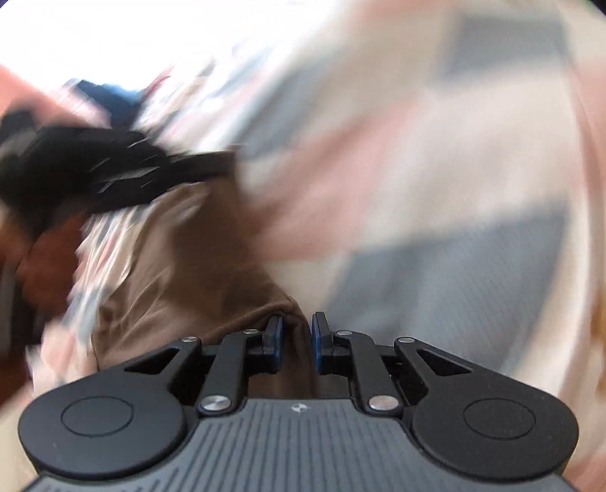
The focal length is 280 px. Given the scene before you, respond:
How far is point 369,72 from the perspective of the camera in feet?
0.74

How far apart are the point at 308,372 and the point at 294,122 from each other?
9.46 inches

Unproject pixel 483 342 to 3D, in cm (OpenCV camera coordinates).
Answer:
(8.6, 4.0, 11.0)

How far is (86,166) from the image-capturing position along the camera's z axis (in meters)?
0.13

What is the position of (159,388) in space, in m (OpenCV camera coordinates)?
(-0.035, 0.032, 0.058)

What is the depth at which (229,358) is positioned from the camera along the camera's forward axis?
78mm

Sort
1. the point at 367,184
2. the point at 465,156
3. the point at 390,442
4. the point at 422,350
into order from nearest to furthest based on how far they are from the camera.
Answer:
the point at 390,442 < the point at 422,350 < the point at 465,156 < the point at 367,184

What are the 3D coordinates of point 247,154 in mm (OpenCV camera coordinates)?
(-58, -115, 299)

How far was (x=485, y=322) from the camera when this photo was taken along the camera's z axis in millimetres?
113

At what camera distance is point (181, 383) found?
0.07 m

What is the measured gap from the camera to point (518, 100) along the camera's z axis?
132 mm

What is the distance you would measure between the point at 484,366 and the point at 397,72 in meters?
0.24

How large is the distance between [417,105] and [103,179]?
23.4 cm

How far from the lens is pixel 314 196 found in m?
0.22

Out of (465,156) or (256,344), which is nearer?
(256,344)

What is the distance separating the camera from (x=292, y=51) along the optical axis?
1.083 feet

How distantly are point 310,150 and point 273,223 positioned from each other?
7.8 centimetres

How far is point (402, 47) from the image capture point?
8.16 inches

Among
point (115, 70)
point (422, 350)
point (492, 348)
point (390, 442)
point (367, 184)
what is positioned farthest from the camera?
point (115, 70)

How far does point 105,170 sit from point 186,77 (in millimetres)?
873

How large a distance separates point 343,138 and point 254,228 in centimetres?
10.9

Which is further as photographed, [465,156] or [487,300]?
[465,156]

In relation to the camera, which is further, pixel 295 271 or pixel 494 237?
pixel 295 271
